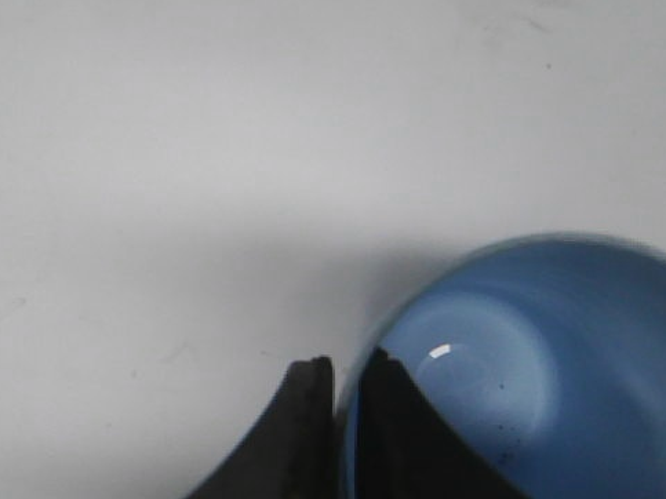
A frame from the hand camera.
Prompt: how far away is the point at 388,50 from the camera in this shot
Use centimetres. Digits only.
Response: 18.9

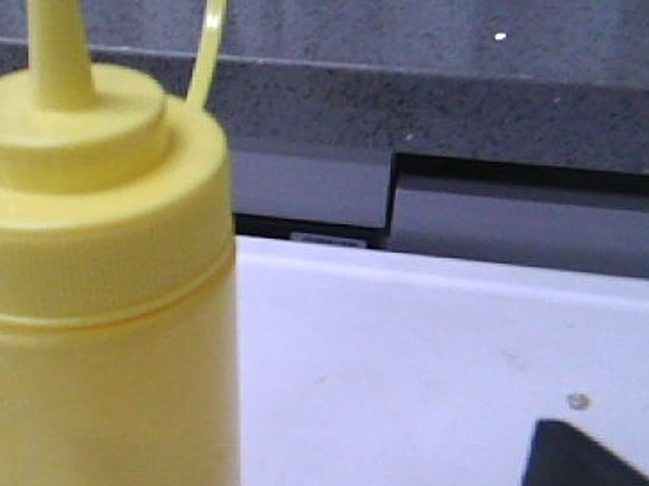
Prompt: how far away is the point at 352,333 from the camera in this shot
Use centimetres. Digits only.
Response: 38.0

